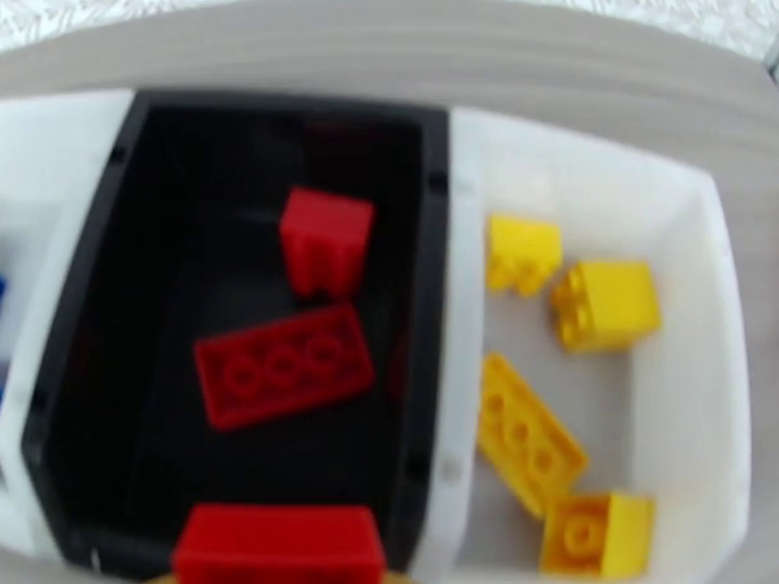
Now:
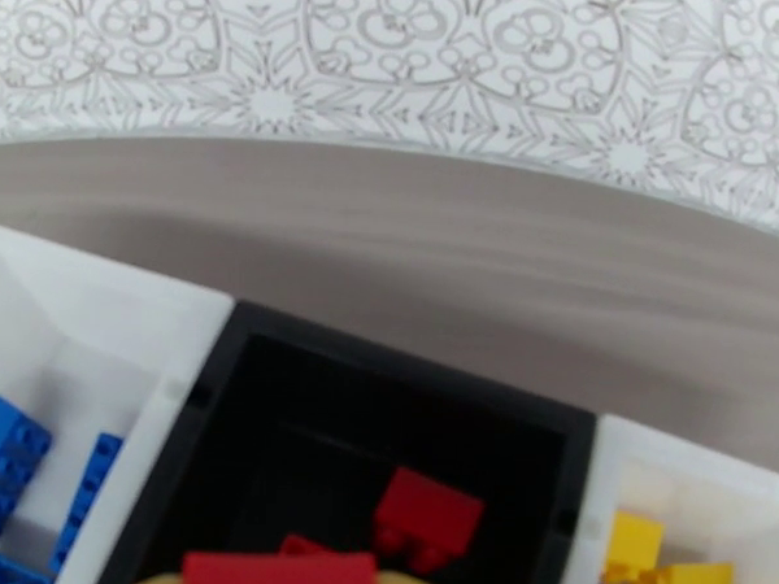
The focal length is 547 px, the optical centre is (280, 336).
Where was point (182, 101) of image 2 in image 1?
[74, 5]
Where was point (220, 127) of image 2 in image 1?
[110, 19]
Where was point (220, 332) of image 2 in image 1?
[126, 114]
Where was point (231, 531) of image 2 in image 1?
[171, 304]
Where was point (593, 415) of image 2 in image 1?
[446, 111]
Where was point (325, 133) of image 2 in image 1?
[203, 2]
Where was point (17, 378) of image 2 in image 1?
out of view
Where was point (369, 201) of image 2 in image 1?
[246, 39]
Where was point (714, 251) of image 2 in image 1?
[578, 37]
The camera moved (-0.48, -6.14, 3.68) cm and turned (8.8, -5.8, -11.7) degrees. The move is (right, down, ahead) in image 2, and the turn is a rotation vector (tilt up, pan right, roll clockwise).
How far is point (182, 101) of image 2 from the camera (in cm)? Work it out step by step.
In image 1: (74, 5)
Lens distortion: too large to triangulate
Depth: about 34.6 cm
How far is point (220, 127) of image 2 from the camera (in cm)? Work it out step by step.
In image 1: (110, 19)
Lens distortion: too large to triangulate
Depth: about 36.0 cm
